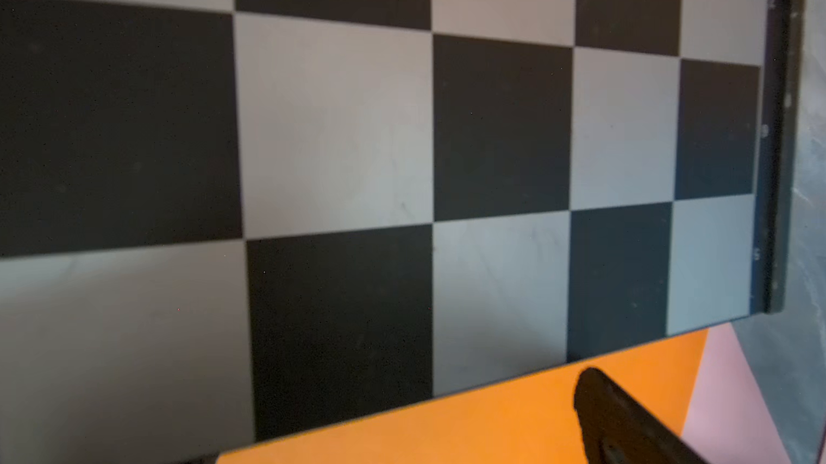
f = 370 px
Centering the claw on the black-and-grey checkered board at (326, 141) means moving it 1.4 cm left and 6.5 cm up.
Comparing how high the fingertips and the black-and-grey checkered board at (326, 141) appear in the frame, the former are lower.
